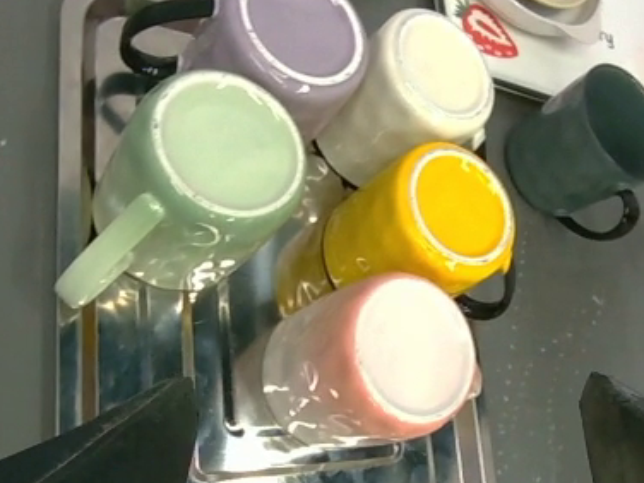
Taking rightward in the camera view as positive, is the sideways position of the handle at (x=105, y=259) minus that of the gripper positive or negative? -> negative
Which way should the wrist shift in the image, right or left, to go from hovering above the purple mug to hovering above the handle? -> left
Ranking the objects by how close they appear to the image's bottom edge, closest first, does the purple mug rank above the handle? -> no
